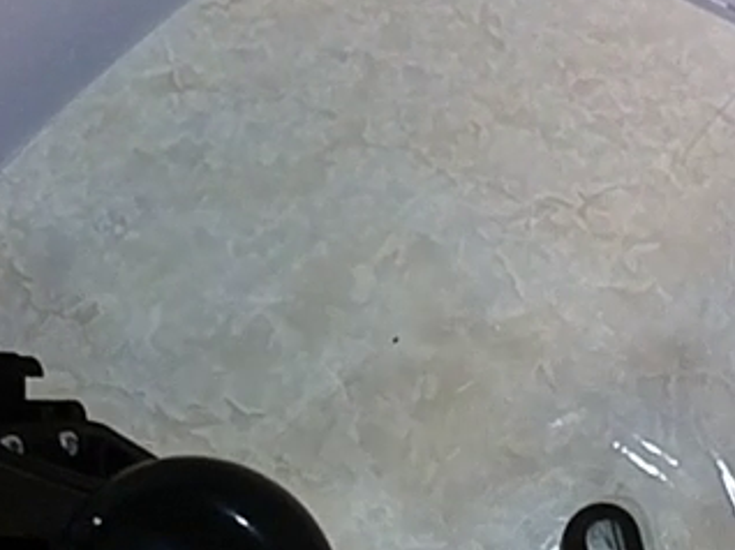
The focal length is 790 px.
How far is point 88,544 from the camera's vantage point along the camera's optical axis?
121 millimetres

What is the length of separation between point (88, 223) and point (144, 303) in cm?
9.0

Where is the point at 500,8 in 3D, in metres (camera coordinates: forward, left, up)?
(0.576, -0.104, 0.203)

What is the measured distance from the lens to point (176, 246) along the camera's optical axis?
1.708 ft

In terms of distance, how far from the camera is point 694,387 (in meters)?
0.41

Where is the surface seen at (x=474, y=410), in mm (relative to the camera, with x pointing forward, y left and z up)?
(429, -60, -74)

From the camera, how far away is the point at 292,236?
1.664 feet

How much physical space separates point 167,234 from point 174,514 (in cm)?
43.2

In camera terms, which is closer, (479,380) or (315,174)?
(479,380)

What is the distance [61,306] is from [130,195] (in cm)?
9.6

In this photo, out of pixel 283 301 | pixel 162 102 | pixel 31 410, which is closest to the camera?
pixel 31 410

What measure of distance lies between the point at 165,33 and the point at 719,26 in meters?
0.45

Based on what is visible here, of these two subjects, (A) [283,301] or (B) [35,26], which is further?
(B) [35,26]

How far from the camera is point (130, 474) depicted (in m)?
0.12

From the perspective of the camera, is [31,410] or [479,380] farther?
[479,380]

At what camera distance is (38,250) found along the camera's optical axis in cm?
54.3

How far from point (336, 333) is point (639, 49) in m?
0.30

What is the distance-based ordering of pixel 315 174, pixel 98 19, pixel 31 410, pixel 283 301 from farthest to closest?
1. pixel 98 19
2. pixel 315 174
3. pixel 283 301
4. pixel 31 410

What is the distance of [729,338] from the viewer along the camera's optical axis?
1.379 ft

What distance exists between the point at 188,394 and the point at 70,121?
10.89 inches

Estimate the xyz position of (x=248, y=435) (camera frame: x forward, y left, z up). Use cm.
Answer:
(44.5, 6.8, -9.3)

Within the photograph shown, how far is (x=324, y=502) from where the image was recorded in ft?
1.37

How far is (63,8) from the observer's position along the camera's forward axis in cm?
61.7
